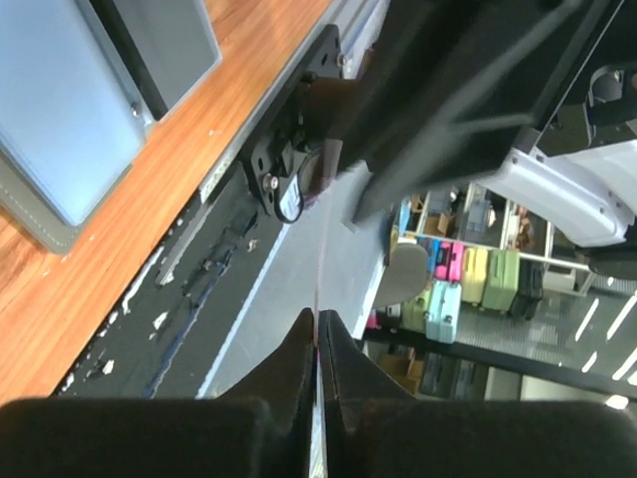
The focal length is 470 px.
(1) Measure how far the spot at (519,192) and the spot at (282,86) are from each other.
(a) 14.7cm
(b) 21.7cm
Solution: b
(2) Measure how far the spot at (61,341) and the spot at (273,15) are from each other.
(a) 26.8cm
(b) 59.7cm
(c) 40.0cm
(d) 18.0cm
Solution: a
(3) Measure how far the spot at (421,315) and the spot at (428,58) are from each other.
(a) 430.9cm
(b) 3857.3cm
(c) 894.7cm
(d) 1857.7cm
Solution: a
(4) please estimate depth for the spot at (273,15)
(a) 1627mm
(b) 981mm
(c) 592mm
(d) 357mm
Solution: d
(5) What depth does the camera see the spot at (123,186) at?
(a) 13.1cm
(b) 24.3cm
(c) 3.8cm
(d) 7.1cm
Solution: b
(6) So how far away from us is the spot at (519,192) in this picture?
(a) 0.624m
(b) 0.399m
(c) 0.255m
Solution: b
